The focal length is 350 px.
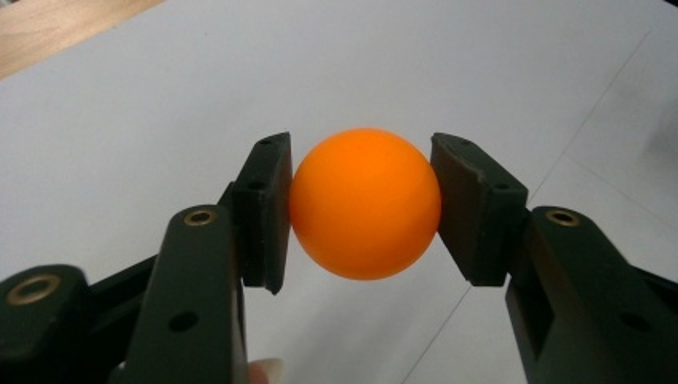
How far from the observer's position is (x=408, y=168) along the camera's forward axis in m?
0.100

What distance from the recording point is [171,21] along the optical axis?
265mm

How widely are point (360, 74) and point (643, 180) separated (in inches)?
8.37

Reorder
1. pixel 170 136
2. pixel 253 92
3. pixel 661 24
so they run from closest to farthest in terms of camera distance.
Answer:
pixel 170 136, pixel 253 92, pixel 661 24

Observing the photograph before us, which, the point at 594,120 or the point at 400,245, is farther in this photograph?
the point at 594,120

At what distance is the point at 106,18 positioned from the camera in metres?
0.288

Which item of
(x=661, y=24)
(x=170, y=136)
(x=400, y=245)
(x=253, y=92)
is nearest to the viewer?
(x=400, y=245)

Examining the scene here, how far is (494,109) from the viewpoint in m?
0.256

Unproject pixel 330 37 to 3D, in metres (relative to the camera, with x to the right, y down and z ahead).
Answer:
(-0.006, -0.122, 0.273)

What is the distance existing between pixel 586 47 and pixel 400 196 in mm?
314

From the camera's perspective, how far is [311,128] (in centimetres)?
22.9

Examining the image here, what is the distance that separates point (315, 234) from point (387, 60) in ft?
0.680

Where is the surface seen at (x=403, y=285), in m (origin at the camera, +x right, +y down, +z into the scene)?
(0.036, 0.051, 0.187)

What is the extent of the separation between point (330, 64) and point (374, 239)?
0.196 metres

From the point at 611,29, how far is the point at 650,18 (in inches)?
2.00

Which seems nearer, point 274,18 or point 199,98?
point 199,98

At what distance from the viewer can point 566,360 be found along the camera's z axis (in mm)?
58

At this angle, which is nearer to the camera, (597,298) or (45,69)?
(597,298)

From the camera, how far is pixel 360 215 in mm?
95

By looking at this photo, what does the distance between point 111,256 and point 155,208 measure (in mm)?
32

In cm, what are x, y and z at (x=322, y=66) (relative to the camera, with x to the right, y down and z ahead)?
(-1.1, -9.3, 25.7)

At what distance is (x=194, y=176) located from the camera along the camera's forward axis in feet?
0.671

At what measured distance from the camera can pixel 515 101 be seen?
26.2cm
